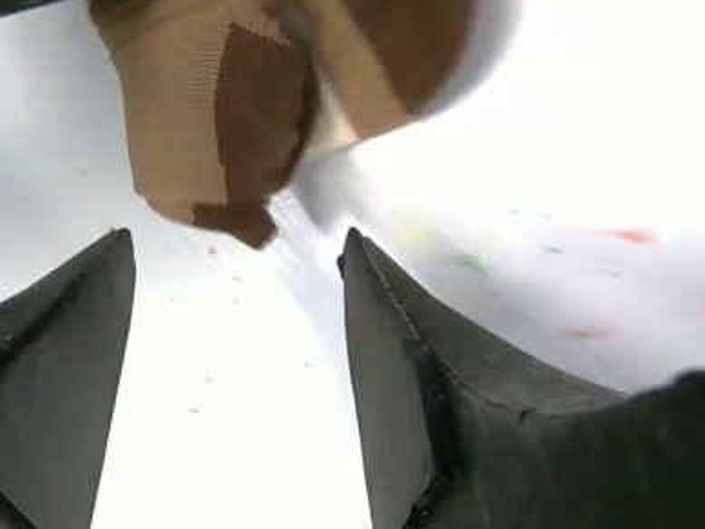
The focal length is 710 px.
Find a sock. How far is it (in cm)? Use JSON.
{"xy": [216, 84], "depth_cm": 16.2}
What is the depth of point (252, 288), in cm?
21.7
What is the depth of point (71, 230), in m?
0.250
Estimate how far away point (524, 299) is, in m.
0.178
